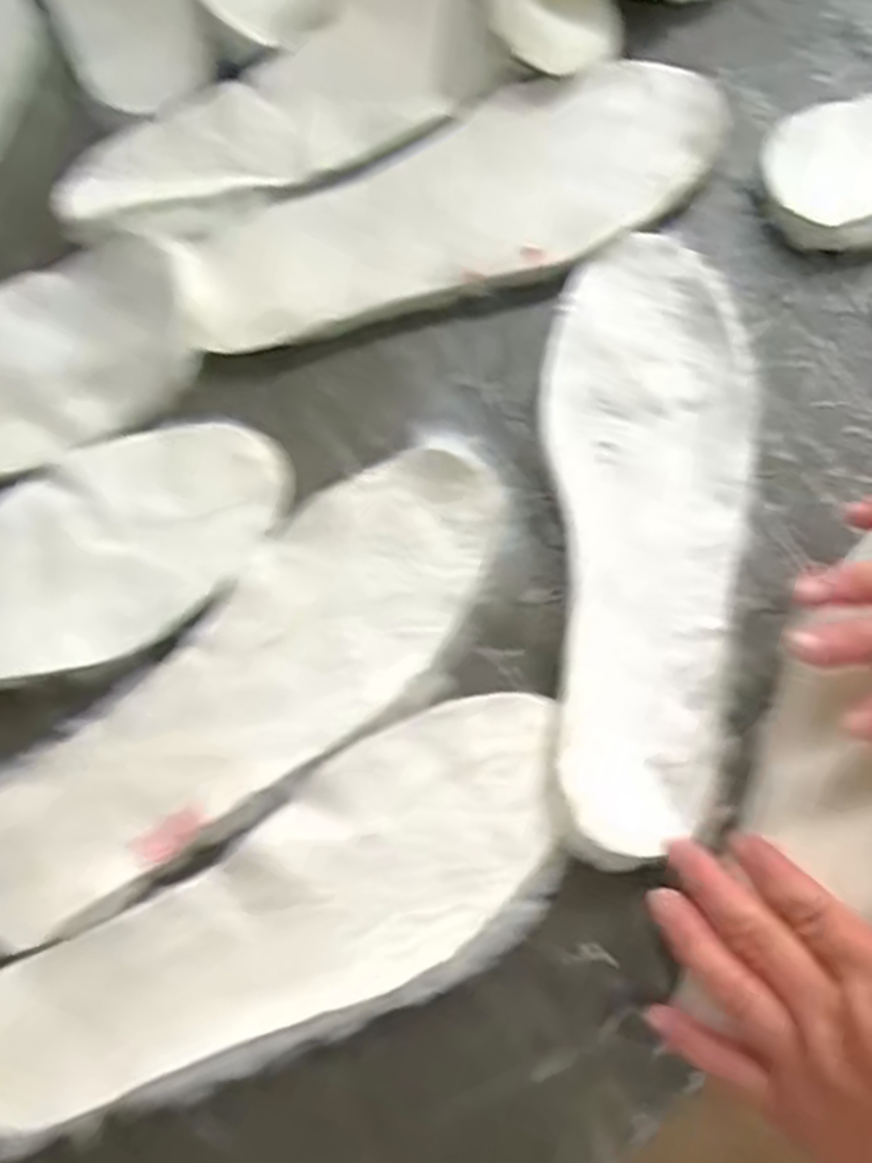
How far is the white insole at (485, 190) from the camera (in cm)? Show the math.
Endpoints: (196, 340), (722, 89)
Real size ≈ 27.6 cm
Size in the image = √((722 − 196)² + (340 − 89)²) = 583 px
Focal length ≈ 990 px
Distance = focal length × real size ÷ size in the image = 990 × 27.6 ÷ 583 = 46.9 cm
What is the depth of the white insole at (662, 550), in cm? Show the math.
Endpoints: (646, 231), (646, 861)
Real size ≈ 27.7 cm
Size in the image = 861 − 231 = 630 px
Distance = focal length × real size ÷ size in the image = 990 × 27.7 ÷ 630 = 43.5 cm
